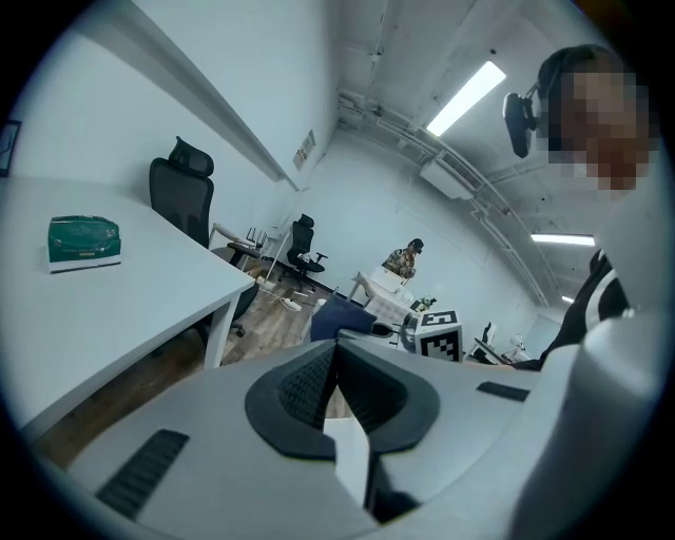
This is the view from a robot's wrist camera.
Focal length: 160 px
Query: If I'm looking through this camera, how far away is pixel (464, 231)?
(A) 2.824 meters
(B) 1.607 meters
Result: A
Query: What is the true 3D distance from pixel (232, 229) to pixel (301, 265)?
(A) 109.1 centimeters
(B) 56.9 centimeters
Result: A
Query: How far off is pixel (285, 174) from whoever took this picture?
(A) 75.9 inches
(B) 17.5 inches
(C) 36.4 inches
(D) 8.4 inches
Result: A
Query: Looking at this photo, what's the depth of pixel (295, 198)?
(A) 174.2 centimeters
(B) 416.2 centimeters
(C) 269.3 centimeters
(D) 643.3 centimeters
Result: C
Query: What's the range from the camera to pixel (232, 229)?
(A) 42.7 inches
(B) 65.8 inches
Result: B
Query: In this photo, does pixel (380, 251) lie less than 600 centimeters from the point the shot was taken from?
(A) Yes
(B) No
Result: A
